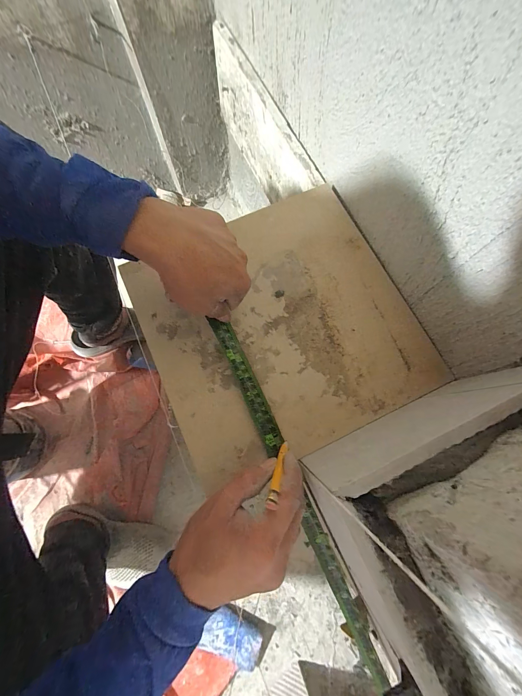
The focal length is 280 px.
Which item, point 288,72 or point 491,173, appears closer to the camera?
point 491,173

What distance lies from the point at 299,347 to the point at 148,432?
1.665ft

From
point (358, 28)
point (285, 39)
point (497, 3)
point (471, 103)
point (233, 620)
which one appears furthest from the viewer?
point (233, 620)

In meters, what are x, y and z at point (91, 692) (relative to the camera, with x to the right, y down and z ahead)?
(-0.112, 0.229, 0.185)

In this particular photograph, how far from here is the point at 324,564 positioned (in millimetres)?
269

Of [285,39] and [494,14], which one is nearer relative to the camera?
[494,14]

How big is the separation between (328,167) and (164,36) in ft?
1.30

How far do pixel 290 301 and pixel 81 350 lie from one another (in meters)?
0.58

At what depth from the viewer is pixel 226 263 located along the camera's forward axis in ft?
0.77

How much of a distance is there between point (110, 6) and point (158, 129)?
0.631 ft

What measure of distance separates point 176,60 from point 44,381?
2.457 feet

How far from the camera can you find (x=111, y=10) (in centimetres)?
45.4

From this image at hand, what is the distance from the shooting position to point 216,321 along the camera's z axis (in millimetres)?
309

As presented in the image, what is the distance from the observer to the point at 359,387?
1.009 ft

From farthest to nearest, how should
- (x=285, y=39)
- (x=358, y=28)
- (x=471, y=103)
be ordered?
(x=285, y=39) → (x=358, y=28) → (x=471, y=103)

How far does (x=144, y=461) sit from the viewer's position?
65.1 centimetres

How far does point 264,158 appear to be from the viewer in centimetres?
50.1

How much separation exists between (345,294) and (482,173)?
0.16m

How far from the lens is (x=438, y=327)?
30.5cm

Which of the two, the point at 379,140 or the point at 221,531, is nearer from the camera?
the point at 221,531

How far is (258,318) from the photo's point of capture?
1.080 feet

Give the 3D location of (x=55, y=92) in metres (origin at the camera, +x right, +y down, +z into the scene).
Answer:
(-0.399, -0.497, 0.539)

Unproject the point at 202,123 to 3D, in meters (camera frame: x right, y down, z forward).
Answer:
(-0.137, -0.523, 0.646)
